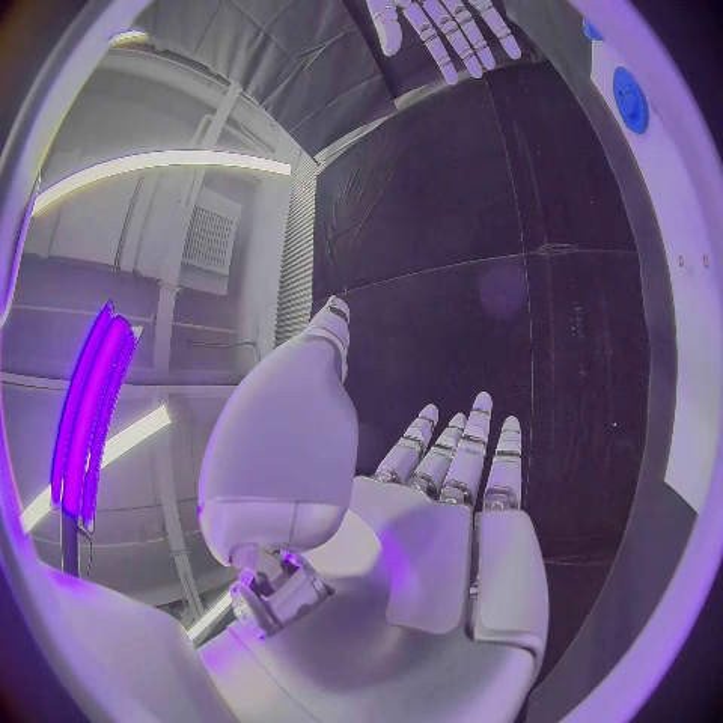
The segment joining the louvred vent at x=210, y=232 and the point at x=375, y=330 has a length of 83.0 in.
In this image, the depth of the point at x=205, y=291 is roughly 66.5 in.
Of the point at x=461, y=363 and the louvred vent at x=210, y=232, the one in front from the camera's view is the point at x=461, y=363.
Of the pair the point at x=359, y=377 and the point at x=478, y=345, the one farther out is the point at x=359, y=377.
